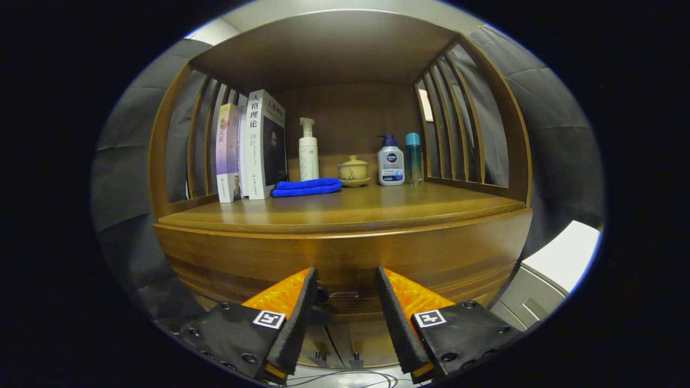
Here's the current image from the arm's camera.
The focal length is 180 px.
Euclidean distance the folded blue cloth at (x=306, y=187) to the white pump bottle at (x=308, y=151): 104 mm
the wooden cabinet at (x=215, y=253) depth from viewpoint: 144 mm
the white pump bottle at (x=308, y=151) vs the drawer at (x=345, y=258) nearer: the drawer
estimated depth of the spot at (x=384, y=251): 140 mm
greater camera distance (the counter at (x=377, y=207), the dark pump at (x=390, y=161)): the dark pump
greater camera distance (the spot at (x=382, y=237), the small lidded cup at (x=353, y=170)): the small lidded cup at (x=353, y=170)
